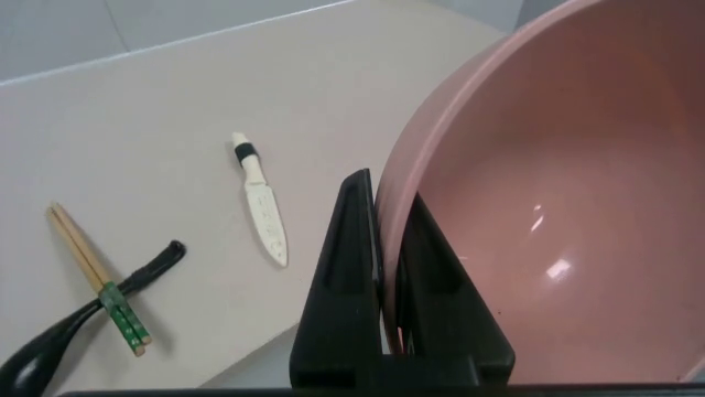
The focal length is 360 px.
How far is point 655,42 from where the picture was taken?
114 mm

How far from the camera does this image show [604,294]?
0.147m

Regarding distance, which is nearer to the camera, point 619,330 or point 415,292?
point 415,292

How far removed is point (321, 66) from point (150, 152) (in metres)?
0.330

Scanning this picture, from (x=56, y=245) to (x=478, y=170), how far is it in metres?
0.397

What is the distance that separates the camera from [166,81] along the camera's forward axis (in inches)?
23.65

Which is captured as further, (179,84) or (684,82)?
(179,84)

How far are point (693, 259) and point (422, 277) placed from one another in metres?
0.130

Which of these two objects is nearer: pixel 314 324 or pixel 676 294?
pixel 314 324

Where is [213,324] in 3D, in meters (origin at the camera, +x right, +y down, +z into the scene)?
(-0.114, 0.102, 0.295)

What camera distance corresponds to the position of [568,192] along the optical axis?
15.3cm

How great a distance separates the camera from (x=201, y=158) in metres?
0.451

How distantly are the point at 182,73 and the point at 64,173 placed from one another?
0.280 metres

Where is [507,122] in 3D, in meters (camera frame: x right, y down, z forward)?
(0.058, -0.029, 0.134)

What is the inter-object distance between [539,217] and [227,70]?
0.605 metres

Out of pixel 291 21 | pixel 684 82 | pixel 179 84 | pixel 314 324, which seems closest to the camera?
pixel 314 324

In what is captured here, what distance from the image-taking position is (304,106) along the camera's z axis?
1.806 feet

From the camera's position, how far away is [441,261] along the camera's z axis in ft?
0.272

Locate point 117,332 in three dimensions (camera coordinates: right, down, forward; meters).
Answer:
(-0.188, 0.106, 0.286)

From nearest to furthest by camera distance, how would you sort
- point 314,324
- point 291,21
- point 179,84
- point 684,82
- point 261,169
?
1. point 314,324
2. point 684,82
3. point 261,169
4. point 179,84
5. point 291,21

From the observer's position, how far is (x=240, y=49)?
68.8 cm

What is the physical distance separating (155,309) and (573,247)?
30.9 cm

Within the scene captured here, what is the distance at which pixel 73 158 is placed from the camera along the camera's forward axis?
0.443m
